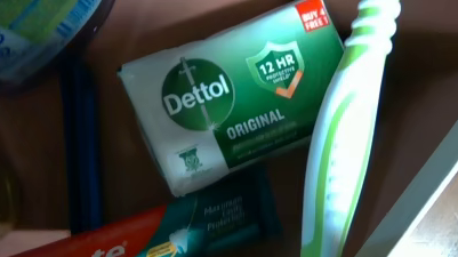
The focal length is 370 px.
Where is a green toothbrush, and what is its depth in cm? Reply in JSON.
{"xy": [346, 120], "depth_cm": 8.7}
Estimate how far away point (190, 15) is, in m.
0.166
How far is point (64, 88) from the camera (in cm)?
15.7
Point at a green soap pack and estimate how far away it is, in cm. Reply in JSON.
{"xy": [226, 91], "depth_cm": 14.2}
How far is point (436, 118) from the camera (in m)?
0.114
